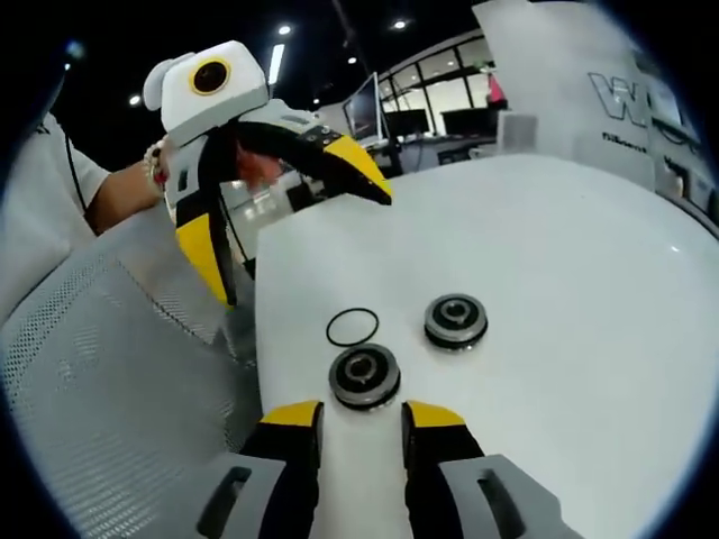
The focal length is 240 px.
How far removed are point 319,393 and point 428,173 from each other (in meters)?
0.66

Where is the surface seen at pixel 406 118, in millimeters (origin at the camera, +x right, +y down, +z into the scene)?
(503, -1937, 2230)

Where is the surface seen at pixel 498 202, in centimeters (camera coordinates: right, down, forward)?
(22.8, -13.9, 33.6)

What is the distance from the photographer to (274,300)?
256mm

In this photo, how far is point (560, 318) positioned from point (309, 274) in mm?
266

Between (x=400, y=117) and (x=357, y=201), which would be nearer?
(x=357, y=201)

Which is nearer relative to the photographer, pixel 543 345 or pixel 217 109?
pixel 217 109

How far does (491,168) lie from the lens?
555 millimetres

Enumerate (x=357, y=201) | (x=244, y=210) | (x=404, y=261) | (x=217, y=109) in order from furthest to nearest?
(x=244, y=210) > (x=357, y=201) > (x=404, y=261) > (x=217, y=109)

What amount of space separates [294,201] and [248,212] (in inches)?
38.97

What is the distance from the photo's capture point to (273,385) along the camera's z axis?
0.521 feet

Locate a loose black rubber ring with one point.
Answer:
[351,326]

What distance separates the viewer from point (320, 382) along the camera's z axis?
0.15 m

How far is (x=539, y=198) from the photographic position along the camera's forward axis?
322mm

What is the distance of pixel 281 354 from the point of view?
0.18 metres

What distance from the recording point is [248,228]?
3.83 metres

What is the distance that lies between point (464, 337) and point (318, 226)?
365 millimetres

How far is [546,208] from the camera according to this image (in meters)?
0.28
